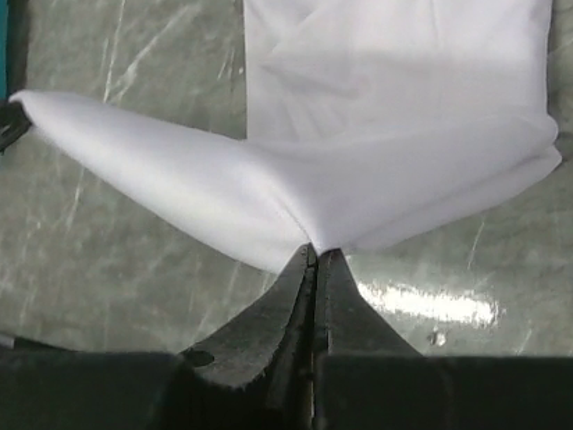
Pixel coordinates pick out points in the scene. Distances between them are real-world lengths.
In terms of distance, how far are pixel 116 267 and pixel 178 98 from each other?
167mm

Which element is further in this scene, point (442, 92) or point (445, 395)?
point (442, 92)

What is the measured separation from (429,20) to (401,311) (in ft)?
0.624

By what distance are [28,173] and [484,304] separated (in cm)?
46.7

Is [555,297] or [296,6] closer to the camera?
[555,297]

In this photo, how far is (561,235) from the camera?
11.90 inches

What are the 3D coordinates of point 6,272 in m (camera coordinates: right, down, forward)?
(-0.295, 0.060, 0.608)

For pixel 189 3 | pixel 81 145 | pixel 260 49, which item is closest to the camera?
pixel 81 145

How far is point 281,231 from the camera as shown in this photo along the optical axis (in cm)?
15.2

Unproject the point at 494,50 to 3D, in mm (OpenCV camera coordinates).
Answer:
(125, -99, 315)

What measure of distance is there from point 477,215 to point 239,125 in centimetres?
19.5

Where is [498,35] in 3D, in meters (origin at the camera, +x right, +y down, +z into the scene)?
(0.127, -0.107, 0.312)

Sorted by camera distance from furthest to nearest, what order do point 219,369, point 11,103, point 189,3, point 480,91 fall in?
point 189,3, point 480,91, point 11,103, point 219,369

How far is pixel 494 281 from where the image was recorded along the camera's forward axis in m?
0.325

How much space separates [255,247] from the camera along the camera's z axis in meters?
0.162

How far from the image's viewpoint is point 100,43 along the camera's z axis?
0.509m

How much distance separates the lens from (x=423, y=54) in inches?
13.44

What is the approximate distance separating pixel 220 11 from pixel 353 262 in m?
0.223

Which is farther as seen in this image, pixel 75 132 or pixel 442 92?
pixel 442 92

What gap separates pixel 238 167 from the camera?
0.592 ft

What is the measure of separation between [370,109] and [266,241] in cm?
23.0

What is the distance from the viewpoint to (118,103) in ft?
1.638

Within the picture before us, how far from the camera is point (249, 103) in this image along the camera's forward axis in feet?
1.377
